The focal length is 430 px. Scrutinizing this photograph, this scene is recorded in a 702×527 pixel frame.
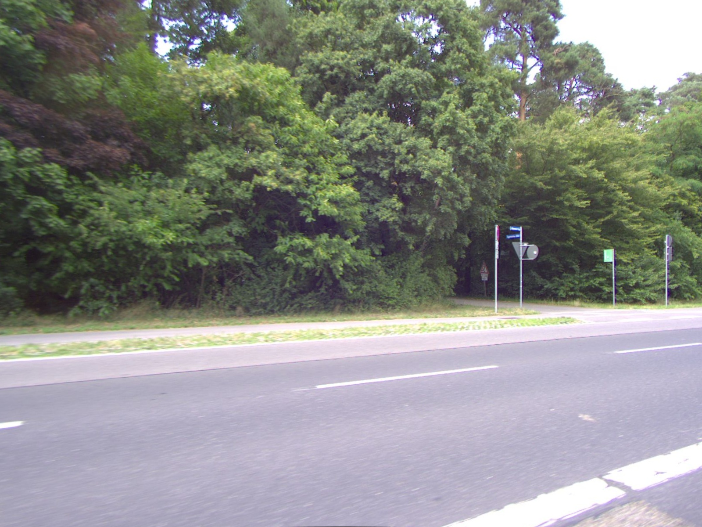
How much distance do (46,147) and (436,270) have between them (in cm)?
1490

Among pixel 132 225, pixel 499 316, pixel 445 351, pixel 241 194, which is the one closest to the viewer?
pixel 445 351

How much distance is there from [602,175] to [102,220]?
2468cm

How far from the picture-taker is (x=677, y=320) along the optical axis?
12.9 metres

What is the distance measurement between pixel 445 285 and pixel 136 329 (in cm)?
1359

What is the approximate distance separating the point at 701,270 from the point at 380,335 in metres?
31.2

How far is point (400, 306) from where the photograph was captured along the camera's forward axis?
656 inches

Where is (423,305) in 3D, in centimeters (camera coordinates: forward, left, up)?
(1771, -296, -165)

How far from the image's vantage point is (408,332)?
30.8ft

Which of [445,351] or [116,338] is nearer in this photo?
[445,351]

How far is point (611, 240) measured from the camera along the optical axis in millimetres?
24660

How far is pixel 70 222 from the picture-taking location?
37.1 ft

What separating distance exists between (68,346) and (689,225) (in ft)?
112

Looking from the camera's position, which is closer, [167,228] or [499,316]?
[167,228]

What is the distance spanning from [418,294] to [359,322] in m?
7.06

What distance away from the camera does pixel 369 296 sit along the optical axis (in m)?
16.2

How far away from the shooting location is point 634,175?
25287 millimetres

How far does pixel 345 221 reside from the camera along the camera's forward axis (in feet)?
50.7

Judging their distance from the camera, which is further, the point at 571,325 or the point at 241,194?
the point at 241,194

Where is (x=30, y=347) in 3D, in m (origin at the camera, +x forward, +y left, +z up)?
(7.25, 5.46, -1.36)

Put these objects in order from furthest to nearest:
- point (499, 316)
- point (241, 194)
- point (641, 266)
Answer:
point (641, 266), point (499, 316), point (241, 194)

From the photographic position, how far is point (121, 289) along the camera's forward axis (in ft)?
40.3

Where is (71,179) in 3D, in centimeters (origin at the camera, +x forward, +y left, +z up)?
(1093, 714, 206)
